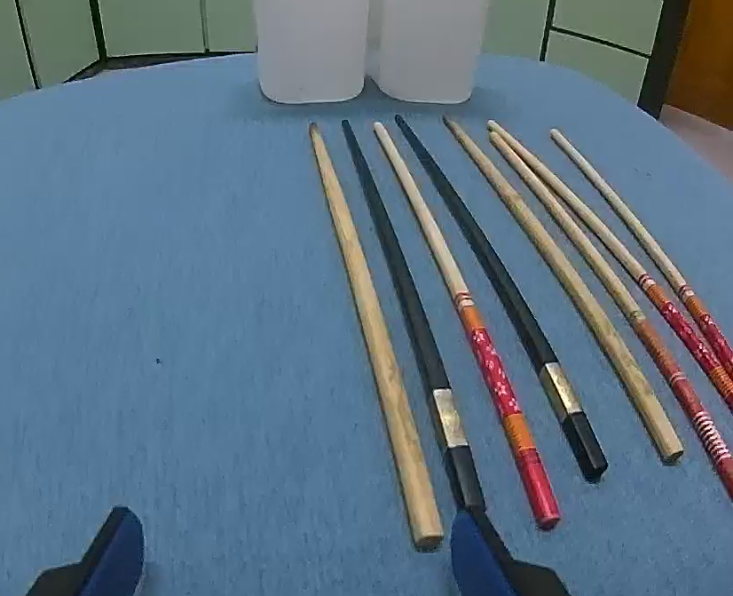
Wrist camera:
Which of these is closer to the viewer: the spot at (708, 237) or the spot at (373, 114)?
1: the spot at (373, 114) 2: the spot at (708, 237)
2
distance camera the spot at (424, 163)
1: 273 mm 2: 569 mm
1
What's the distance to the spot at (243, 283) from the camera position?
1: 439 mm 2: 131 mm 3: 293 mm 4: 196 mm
4
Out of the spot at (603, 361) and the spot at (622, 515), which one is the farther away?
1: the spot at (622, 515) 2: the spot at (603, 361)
2
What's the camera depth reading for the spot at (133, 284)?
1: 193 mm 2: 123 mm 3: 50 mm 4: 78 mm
1
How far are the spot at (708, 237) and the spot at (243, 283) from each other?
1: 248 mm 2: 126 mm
1
